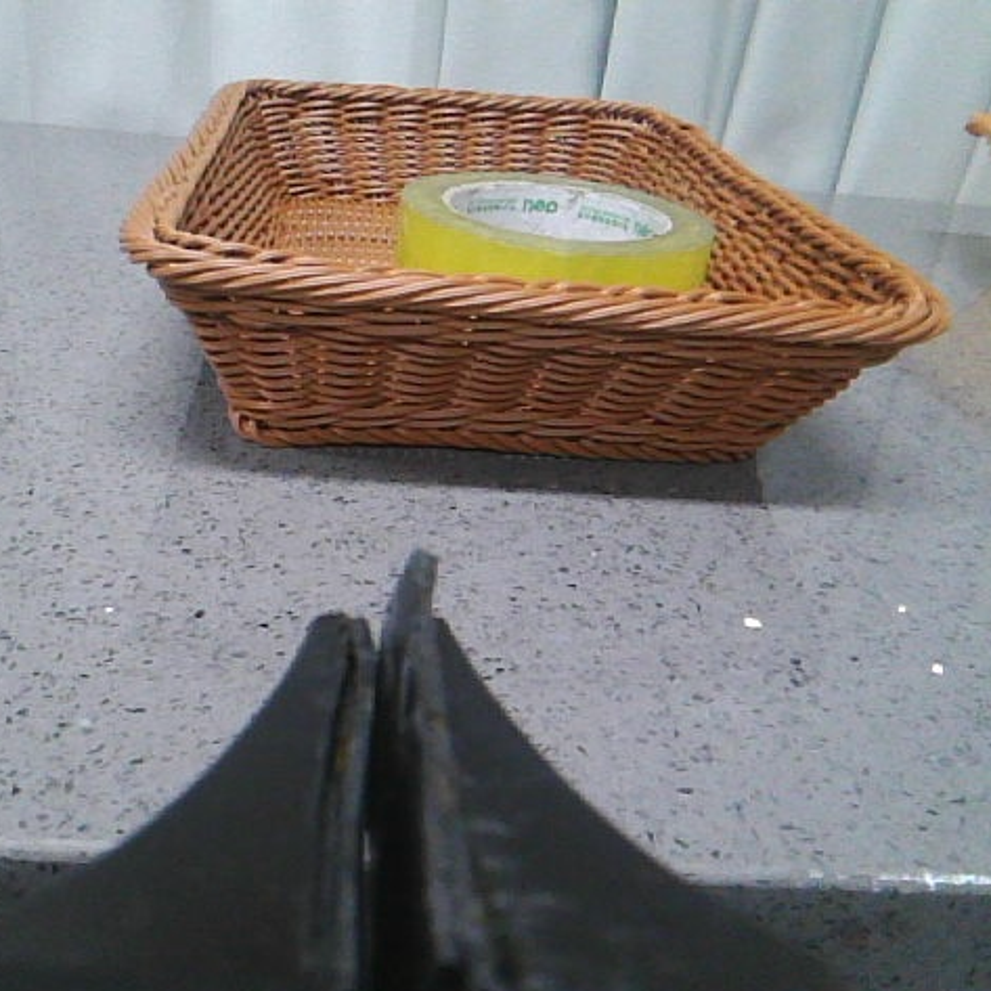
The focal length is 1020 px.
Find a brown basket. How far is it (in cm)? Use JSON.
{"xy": [265, 229], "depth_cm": 47.8}
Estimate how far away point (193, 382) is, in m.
0.364
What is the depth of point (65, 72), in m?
0.712
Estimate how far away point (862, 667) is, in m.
0.250
